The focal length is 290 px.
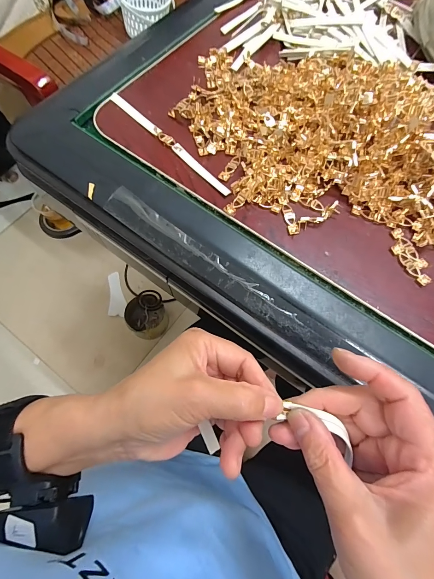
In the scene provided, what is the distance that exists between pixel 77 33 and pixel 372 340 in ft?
3.393

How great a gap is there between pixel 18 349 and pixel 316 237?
1071 millimetres

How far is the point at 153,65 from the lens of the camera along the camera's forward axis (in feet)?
1.371

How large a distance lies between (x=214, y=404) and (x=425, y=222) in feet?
1.011

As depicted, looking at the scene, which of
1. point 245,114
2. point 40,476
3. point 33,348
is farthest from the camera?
point 33,348

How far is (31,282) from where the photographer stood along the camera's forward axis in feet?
3.443

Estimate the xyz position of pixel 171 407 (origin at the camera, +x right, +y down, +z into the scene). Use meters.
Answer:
(-0.027, 0.069, 0.171)

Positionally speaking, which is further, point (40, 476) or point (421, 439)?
point (40, 476)

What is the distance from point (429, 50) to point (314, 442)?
1.799 ft

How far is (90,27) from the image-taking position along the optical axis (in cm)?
80.4

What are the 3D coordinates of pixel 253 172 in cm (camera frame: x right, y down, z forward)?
(4.2, -13.4, 33.8)

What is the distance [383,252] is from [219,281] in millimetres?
180

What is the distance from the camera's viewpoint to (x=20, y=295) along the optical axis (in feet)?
3.407

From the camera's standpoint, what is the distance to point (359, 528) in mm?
149

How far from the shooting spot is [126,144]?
0.361 m

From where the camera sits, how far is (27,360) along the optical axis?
3.235 ft

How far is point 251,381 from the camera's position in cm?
20.7

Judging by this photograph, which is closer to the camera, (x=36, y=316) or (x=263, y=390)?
(x=263, y=390)

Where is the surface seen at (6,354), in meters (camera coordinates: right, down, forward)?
(-0.712, 0.219, 0.993)

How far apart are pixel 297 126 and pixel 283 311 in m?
0.229

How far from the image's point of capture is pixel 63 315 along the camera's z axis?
3.436ft

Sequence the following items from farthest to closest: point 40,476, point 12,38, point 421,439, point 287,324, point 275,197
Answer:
point 12,38 → point 275,197 → point 287,324 → point 40,476 → point 421,439

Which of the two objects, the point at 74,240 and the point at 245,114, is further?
the point at 74,240
